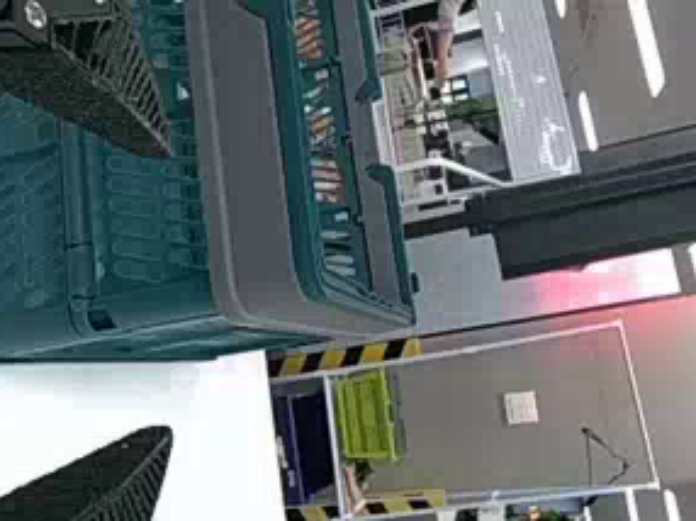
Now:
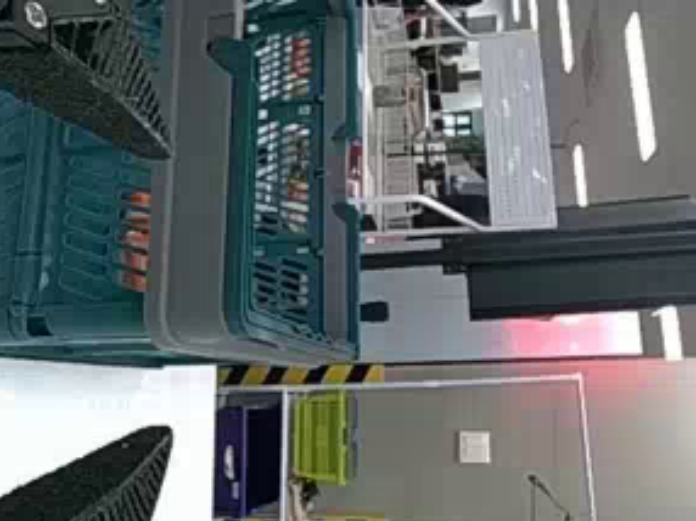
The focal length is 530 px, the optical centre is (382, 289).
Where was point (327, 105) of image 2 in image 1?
[345, 66]
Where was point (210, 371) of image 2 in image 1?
[261, 357]
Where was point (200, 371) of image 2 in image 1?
[253, 357]
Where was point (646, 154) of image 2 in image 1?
[655, 88]
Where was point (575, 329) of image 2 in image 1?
[604, 277]
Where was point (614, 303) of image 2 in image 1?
[653, 241]
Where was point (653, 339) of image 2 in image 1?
[686, 277]
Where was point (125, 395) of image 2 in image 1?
[183, 388]
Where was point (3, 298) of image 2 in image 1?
[61, 294]
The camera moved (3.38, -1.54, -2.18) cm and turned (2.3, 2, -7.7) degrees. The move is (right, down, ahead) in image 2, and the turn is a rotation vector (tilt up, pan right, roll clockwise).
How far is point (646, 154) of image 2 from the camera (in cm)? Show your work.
In image 1: (655, 88)
Lens distortion: small
With the camera's turn undone = (655, 88) rotated by (-2.3, -2, 7.7) degrees = (651, 151)
Parallax in x = 651 - 646 = 5 px, too small to triangulate
Estimated depth: about 435.3 cm
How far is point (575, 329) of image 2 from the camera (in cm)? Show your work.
In image 1: (604, 277)
Lens distortion: small
With the camera's turn undone = (604, 277) rotated by (-2.3, -2, 7.7) degrees = (581, 326)
Parallax in x = 581 - 575 = 6 px, too small to triangulate
Estimated depth: about 221.0 cm
